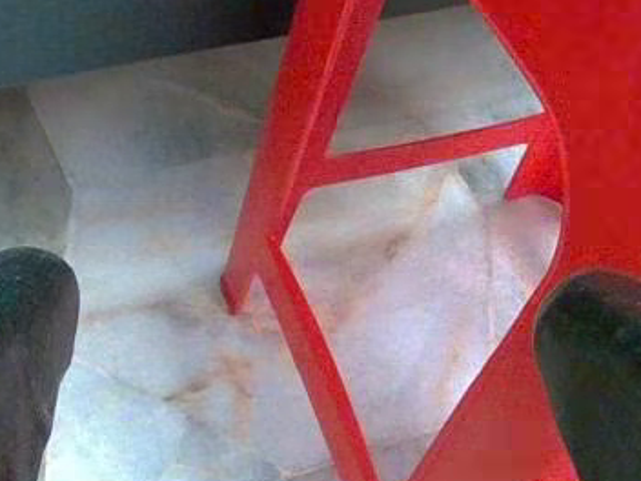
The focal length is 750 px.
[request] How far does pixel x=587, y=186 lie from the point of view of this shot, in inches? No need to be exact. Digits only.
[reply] 9
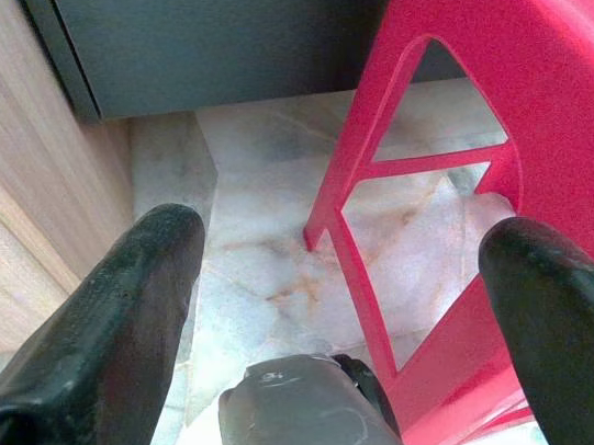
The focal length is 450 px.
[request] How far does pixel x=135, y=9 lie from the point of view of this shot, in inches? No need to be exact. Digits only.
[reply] 15
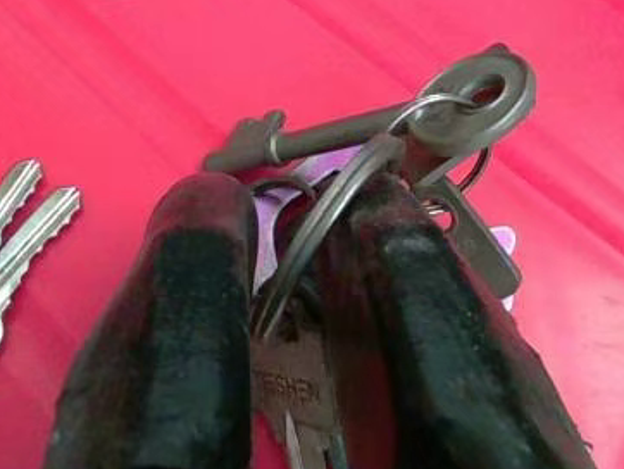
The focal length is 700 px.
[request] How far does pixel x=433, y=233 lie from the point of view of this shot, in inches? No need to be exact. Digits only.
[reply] 3
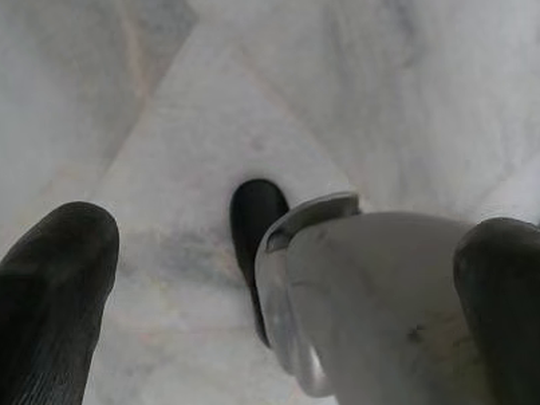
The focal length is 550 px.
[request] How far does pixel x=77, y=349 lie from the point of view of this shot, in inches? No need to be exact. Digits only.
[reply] 3
